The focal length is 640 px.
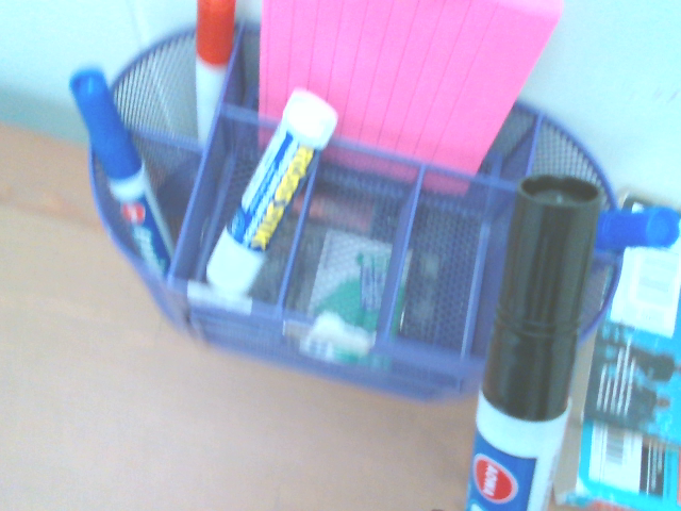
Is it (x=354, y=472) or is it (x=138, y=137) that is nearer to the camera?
(x=138, y=137)

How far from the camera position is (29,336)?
35.2cm

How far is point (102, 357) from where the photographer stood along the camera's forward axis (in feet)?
1.156

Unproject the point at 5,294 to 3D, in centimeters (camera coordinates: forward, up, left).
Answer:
(35.7, -2.4, 18.4)

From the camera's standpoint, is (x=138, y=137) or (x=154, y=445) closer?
(x=138, y=137)

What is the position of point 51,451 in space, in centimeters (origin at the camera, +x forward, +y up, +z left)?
(33.4, -10.4, 14.9)

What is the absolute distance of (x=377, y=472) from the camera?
35.1 cm

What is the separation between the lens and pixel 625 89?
0.254 m

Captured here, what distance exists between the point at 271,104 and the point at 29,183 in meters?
0.190

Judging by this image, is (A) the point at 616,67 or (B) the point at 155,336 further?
(B) the point at 155,336

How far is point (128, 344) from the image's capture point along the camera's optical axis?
1.169 feet

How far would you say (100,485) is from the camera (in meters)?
0.332

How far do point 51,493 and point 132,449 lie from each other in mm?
43

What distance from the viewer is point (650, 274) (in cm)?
37.8

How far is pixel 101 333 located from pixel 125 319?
14 millimetres

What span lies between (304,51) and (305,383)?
19.3 cm

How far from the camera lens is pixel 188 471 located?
0.337 m

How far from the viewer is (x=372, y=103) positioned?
9.84 inches

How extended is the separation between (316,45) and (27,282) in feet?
0.748

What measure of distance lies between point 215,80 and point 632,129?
17.6 cm

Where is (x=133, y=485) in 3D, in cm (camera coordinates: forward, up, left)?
(33.2, -12.0, 10.6)
